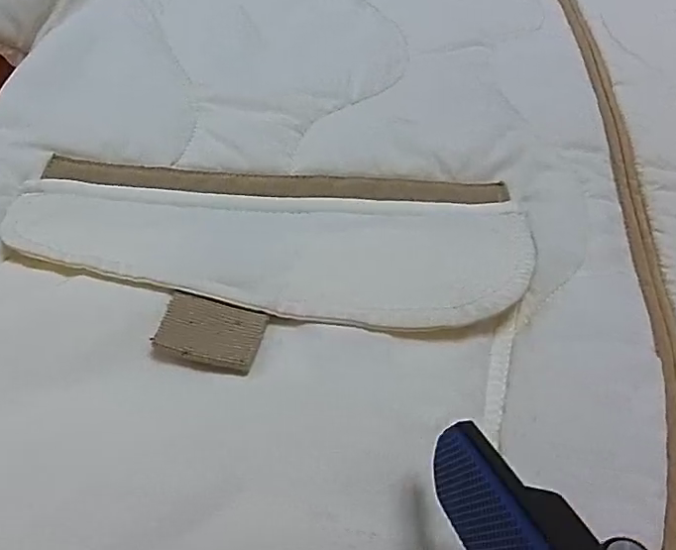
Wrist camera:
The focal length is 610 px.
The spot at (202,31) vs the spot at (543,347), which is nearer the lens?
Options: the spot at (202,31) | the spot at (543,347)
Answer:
the spot at (543,347)
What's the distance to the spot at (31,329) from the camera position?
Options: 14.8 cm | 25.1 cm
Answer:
14.8 cm
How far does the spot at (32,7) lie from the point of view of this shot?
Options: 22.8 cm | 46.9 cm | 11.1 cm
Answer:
22.8 cm
